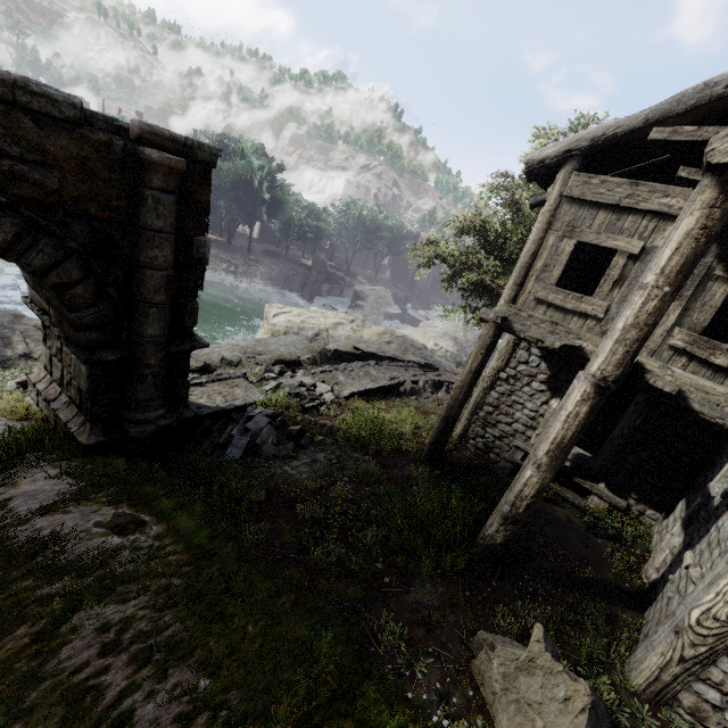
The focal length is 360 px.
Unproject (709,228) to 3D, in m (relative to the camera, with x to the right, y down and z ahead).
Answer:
(3.76, -1.48, 3.97)

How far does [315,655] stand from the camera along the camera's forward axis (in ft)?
12.8

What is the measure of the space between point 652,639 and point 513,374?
21.0ft

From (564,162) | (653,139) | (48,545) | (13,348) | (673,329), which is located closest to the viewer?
(653,139)

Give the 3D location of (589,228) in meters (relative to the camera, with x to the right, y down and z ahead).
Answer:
(4.25, -2.56, 6.84)

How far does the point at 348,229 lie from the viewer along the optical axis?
59812 mm

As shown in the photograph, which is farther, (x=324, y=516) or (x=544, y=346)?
(x=544, y=346)

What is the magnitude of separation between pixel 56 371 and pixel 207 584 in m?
5.98

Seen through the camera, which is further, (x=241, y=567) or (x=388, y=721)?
(x=241, y=567)

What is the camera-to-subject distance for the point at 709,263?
576cm

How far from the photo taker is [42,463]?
6.15 m

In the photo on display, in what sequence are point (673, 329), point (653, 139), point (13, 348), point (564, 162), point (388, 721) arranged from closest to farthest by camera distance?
point (388, 721), point (653, 139), point (673, 329), point (564, 162), point (13, 348)

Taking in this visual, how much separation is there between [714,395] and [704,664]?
12.5 feet

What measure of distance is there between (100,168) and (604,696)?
9640mm

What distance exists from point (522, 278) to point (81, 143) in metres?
7.87

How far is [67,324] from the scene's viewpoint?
625 cm

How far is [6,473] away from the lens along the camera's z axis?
227 inches

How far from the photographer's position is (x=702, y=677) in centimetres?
414

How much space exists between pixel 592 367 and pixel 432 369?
650 inches

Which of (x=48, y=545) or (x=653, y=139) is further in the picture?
(x=48, y=545)

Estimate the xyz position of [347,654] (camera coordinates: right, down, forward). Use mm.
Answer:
(-195, 3428, 4293)

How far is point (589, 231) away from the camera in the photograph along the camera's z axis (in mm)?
6797

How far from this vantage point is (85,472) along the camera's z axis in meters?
5.98
